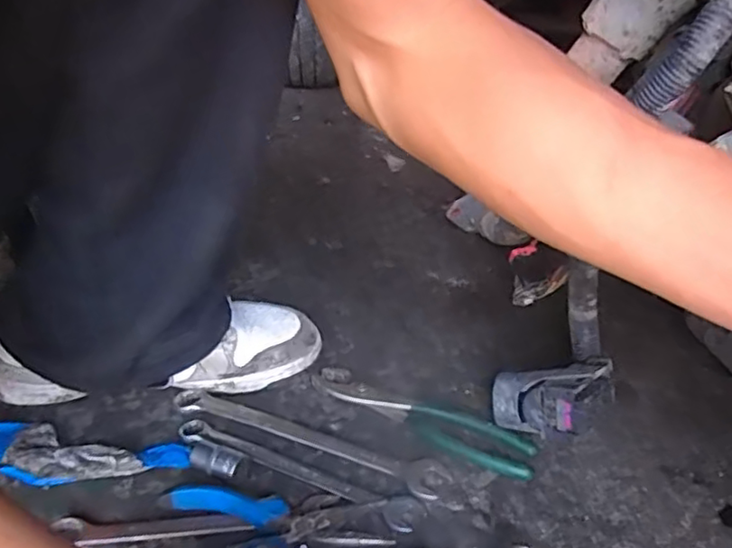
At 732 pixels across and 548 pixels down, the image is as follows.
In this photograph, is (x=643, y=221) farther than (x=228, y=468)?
No

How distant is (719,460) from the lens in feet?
1.645

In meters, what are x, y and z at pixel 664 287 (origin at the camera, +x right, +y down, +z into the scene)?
(0.126, 0.006, 0.262)

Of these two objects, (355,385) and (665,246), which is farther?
(355,385)

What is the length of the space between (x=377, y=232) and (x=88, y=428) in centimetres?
46.3

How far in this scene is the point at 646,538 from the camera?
1.409ft

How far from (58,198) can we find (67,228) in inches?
0.78

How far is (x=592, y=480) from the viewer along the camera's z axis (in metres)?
0.473

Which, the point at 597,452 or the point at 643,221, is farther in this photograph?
the point at 597,452

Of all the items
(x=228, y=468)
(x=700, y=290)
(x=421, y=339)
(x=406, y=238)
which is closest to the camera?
(x=700, y=290)

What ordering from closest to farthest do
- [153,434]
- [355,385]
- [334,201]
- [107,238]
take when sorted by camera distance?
[107,238] < [153,434] < [355,385] < [334,201]

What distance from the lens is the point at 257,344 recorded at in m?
0.526

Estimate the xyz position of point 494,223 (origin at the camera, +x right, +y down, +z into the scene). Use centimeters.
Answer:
(16.3, -6.4, 79.4)

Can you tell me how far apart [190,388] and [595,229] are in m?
0.365

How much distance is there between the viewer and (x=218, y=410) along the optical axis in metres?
0.500

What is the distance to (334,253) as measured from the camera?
78.3 cm

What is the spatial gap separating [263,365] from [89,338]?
5.53 inches

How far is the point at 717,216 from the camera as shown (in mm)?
244

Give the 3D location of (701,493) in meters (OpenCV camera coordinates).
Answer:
(0.252, 0.165, 0.468)

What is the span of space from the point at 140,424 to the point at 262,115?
0.900 ft

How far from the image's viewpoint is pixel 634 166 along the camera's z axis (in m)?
0.262

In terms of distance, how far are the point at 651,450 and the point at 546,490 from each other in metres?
0.110

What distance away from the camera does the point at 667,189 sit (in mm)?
255
